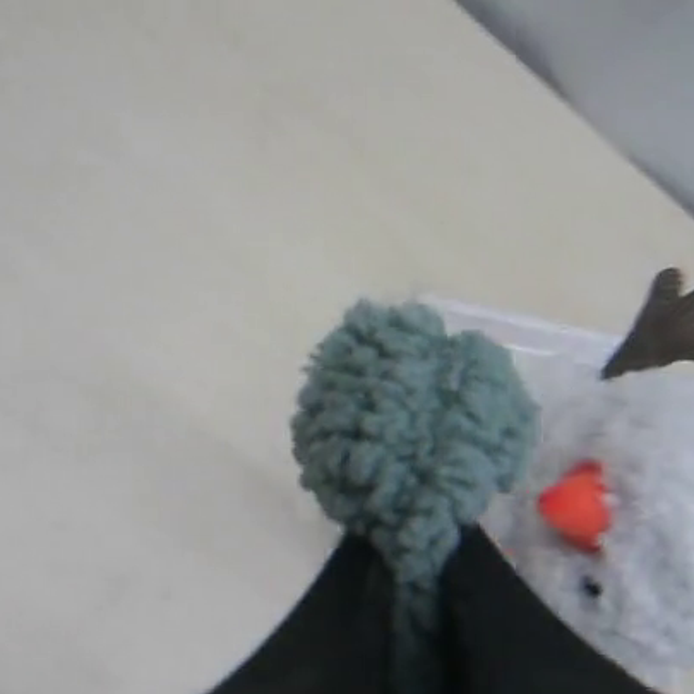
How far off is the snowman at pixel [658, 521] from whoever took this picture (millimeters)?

approx. 280 mm

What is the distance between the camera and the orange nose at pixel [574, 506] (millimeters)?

approx. 286 mm

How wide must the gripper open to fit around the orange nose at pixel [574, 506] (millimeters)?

approx. 22 mm

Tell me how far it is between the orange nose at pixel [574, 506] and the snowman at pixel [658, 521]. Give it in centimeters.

approx. 2.7 cm

